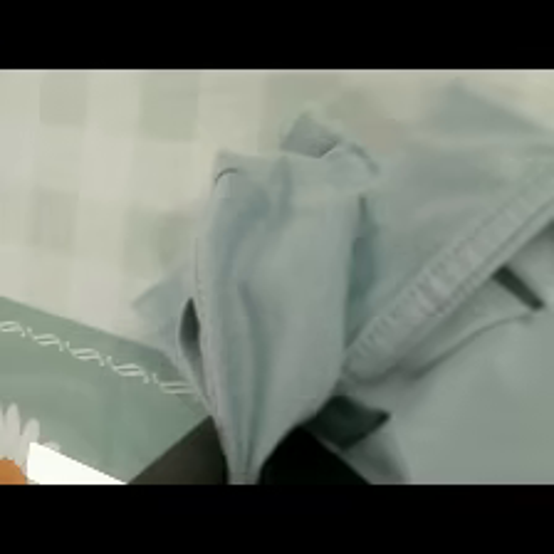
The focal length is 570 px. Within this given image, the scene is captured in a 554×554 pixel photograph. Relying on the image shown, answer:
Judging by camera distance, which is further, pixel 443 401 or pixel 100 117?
pixel 100 117

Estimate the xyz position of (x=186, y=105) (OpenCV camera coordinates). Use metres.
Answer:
(-0.030, -0.113, 0.317)

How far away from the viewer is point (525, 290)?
24.5 cm

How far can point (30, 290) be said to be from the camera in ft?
1.307

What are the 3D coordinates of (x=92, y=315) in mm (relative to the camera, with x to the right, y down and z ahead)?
(-97, 5, 372)

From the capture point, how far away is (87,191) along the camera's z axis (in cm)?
36.0

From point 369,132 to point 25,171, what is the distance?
23.6cm

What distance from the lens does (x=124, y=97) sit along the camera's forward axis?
0.337 m

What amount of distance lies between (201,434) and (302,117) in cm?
18.5

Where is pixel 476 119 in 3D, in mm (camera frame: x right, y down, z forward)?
(103, -82, 249)

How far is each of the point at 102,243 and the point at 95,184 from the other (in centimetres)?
3.7

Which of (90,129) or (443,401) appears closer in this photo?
(443,401)

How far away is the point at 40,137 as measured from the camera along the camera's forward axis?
1.226 feet

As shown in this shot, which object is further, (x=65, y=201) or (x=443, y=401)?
(x=65, y=201)

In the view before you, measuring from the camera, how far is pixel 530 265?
242 mm

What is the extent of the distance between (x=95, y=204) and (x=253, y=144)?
117 millimetres

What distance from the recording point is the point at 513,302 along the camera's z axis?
0.801ft

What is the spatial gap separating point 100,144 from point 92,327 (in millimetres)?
117

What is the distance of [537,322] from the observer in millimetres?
242

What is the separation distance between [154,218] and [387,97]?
0.479ft

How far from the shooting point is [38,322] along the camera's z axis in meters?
0.399
